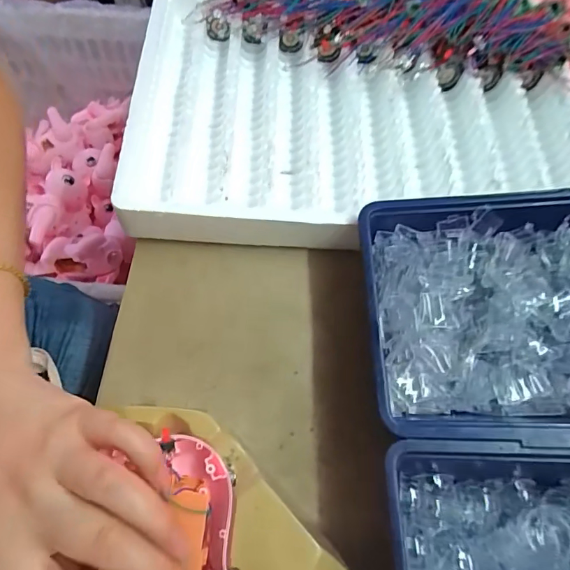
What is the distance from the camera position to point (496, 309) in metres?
0.28

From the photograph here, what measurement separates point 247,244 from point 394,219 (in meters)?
0.10

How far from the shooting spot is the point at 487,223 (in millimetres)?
284

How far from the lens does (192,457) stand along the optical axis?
23.3 cm

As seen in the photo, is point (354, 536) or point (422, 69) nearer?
point (354, 536)

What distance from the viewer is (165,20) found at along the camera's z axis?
0.39 meters

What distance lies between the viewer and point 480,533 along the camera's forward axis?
0.24 metres

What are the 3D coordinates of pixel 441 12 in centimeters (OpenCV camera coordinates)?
(12.4, -22.1, 36.3)

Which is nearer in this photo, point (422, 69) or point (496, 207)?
point (496, 207)

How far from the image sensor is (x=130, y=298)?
1.000 feet

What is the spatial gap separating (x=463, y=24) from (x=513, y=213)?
0.590 ft

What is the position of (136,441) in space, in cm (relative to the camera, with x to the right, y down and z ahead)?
(-6.4, 6.7, 17.7)

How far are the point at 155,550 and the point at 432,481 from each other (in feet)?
0.51

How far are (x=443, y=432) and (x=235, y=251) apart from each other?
180 millimetres

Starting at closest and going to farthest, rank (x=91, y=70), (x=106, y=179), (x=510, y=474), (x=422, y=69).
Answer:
(x=510, y=474), (x=422, y=69), (x=106, y=179), (x=91, y=70)

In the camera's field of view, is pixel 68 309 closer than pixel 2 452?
No

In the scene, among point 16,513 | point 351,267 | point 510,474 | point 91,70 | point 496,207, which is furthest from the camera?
point 91,70

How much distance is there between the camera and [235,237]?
1.008 feet

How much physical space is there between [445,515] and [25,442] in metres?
0.22

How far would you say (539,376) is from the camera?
270 mm

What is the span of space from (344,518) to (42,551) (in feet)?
0.55

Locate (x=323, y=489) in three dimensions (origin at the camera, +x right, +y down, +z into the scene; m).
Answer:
(0.022, 0.125, 0.265)

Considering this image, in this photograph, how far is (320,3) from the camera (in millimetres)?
364
